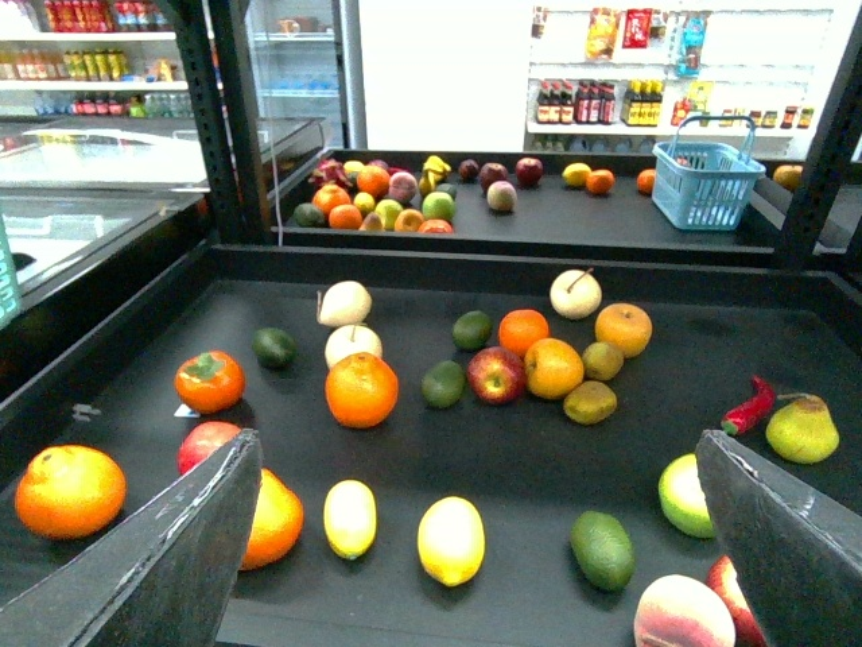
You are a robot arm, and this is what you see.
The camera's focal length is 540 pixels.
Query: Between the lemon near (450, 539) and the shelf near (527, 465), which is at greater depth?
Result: shelf
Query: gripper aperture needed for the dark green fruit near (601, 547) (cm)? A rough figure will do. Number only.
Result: 6
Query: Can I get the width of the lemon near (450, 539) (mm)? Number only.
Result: 68
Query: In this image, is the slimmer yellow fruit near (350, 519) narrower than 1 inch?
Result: Nope
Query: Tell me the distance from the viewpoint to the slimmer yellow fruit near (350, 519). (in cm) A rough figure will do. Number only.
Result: 54
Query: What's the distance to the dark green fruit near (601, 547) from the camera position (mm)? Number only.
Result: 517
